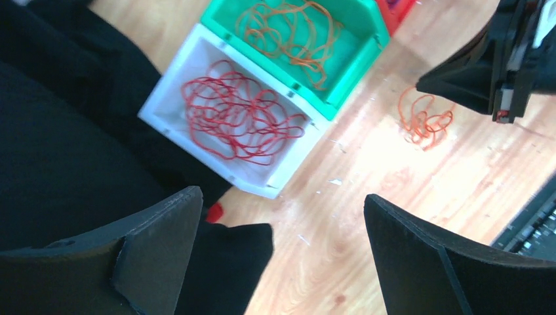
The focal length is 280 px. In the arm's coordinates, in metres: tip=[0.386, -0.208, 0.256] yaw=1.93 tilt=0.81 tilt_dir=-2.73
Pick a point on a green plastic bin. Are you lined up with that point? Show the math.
Green plastic bin: pixel (364, 39)
Where the gripper would land if lowered vertically: (292, 164)
Error right in the picture ≈ 0.086 m
Error up in the picture ≈ 0.157 m
Picture right, in the arm's axes = (cos(yaw), sin(yaw)) = (cos(1.93), sin(1.93)) = (-0.352, 0.936)
Picture up, in the arm's axes = (-sin(yaw), cos(yaw)) = (-0.936, -0.352)
Move = error right · picture right + error up · picture up = 0.086 · (-0.352, 0.936) + 0.157 · (-0.936, -0.352) = (-0.177, 0.025) m
Target = tip + move = (0.386, -0.208) + (-0.177, 0.025) = (0.209, -0.183) m
Distance to move = √((-0.177)² + 0.025²) = 0.179 m
Lined up (within 0.02 m)? 0.179 ≥ 0.02, so no
